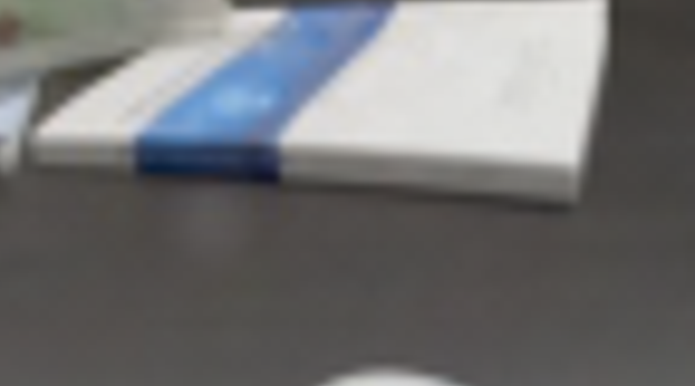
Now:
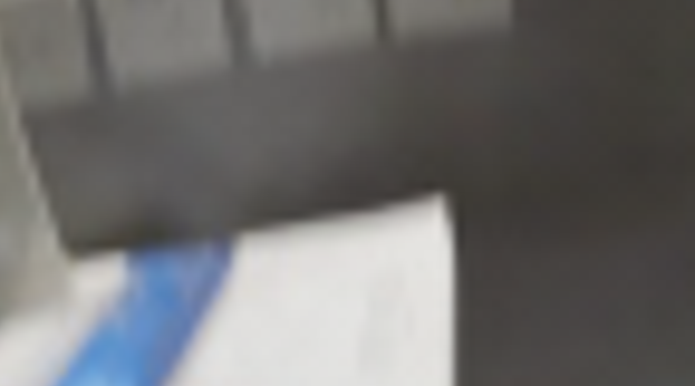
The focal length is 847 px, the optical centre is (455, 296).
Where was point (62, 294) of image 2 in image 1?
[217, 29]
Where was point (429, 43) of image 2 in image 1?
out of view
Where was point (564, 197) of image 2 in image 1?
out of view
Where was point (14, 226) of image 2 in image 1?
out of view
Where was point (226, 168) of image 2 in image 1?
out of view
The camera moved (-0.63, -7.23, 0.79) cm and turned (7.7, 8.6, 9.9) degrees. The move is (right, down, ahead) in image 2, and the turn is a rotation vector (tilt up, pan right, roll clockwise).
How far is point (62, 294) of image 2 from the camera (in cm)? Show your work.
Match in image 1: (217, 29)
Lens distortion: too large to triangulate
Estimated depth ~ 52.7 cm
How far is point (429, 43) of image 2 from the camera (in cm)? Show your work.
Match in image 1: out of view, so can't triangulate
Estimated depth ~ 59.6 cm
